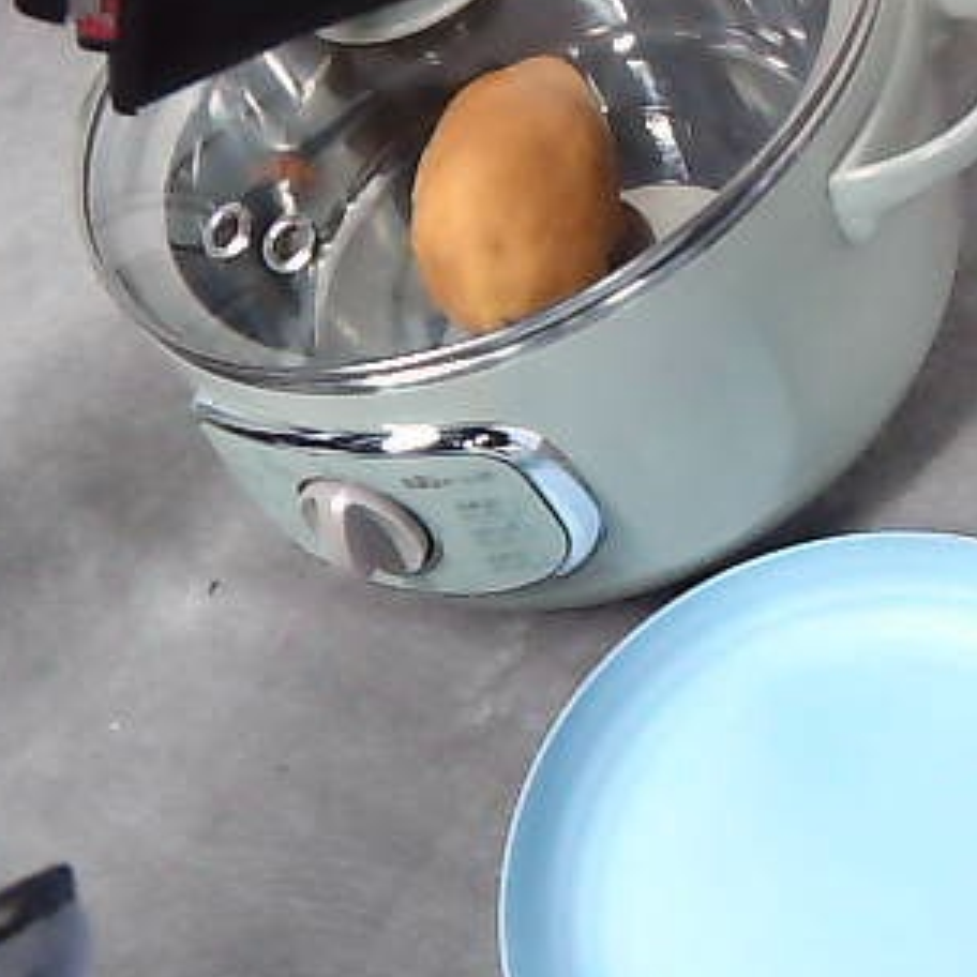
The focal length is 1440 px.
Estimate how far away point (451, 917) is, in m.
0.44
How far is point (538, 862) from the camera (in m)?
0.42
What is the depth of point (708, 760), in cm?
42.5
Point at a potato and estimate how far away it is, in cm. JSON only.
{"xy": [519, 191], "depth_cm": 42.5}
